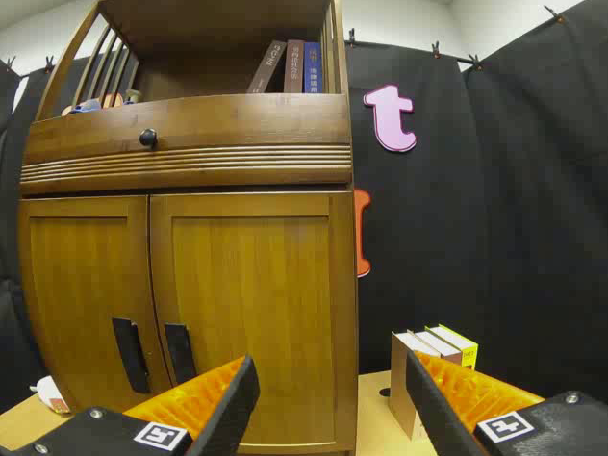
Operator: How much more distant than the surface at (312, 24) is the surface at (476, 38) (centimetres)? Roughly is fine. Number only.
Robot: 81
Operator: How much greater is the camera distance to the surface at (579, 263) than to the surface at (176, 215) (centimetres)? Roughly is fine. Number only.
Robot: 29
Operator: depth from camera for the surface at (309, 415)
(in centimetres) Roughly is fine. Number only.
Robot: 41
